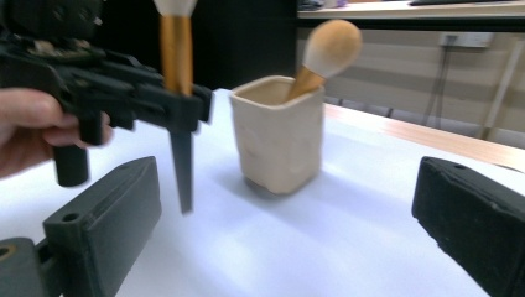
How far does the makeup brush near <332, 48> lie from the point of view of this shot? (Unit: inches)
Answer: 9.4
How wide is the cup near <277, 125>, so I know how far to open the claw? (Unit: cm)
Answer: 9.2
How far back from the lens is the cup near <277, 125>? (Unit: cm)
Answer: 25.0
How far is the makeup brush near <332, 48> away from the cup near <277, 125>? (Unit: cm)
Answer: 8.4
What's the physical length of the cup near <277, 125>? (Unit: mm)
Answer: 138
